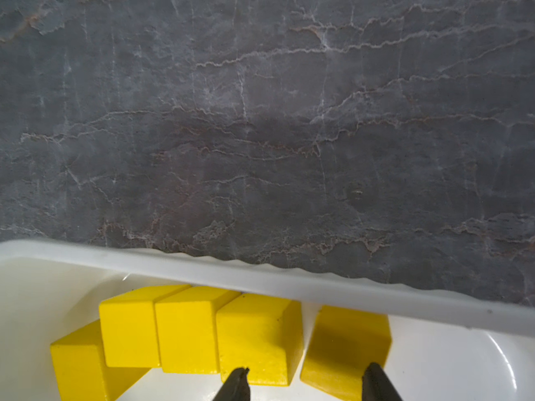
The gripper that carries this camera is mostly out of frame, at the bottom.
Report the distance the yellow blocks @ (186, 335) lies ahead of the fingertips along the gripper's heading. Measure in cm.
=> Still 2.8 centimetres.
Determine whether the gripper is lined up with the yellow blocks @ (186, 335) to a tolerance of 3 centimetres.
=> No
